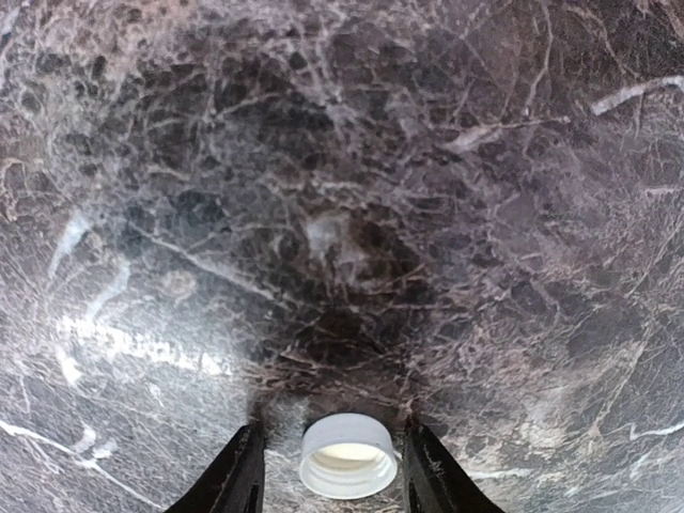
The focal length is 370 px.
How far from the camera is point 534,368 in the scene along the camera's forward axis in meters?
0.089

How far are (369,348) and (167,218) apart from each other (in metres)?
0.055

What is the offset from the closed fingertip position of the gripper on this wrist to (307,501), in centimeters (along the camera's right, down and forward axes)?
(-0.9, 3.1, 1.2)

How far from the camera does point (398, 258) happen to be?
0.078 m

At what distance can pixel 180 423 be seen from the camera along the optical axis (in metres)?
0.094

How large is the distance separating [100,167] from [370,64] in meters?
0.063

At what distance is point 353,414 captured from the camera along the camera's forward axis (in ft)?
0.301

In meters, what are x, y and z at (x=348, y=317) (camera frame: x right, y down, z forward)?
(0.004, 0.014, 0.083)

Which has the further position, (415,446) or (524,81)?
(415,446)

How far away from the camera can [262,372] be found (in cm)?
8.8

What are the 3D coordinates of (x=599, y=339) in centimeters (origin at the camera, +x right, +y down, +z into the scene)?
(7.9, 2.4, 8.7)

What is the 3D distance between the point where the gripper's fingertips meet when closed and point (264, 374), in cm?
2.9

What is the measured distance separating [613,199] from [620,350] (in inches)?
1.99

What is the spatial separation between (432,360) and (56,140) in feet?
0.354

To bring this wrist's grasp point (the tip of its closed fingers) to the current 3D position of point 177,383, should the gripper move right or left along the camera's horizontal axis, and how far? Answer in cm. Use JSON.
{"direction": "left", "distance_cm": 4.2}

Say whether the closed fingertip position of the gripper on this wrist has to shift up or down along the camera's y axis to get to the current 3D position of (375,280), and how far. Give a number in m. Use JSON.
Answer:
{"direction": "up", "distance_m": 0.047}

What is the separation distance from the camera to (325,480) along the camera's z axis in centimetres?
9.1

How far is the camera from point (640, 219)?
0.075 m

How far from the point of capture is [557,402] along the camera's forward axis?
0.094m

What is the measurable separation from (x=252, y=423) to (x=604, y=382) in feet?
0.366

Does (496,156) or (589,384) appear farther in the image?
(589,384)

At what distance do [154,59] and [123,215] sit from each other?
3.5cm

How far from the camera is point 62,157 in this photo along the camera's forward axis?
0.228ft

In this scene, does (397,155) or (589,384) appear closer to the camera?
(397,155)

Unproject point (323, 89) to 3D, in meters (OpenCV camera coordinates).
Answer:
(-0.002, -0.033, 0.067)
